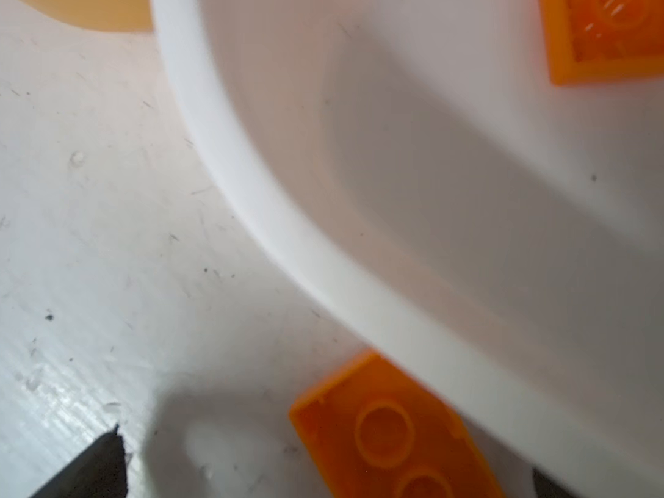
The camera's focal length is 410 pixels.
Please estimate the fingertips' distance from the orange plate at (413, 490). Around 20 millimetres
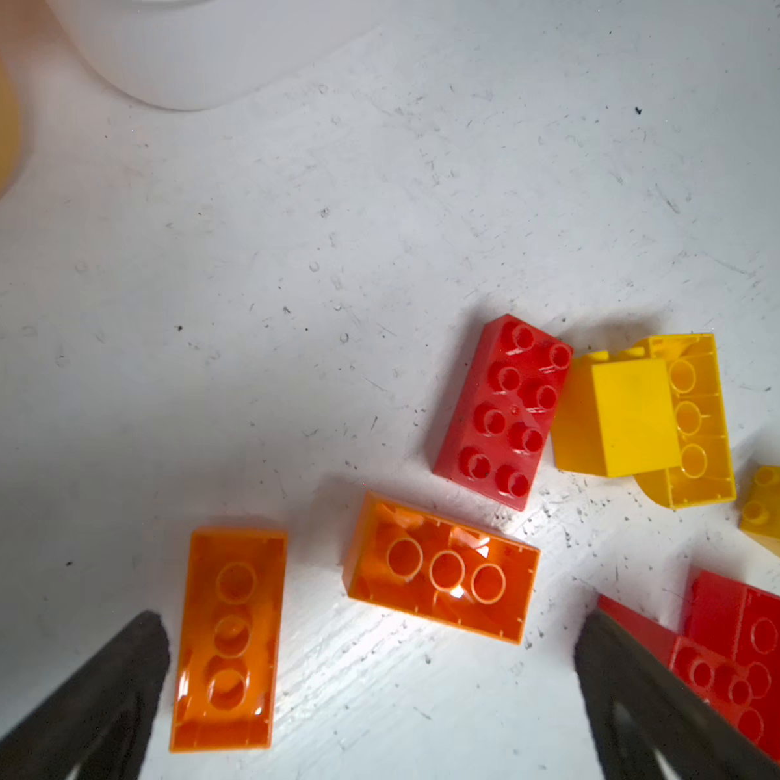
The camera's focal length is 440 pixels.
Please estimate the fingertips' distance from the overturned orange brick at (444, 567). Around 70 millimetres
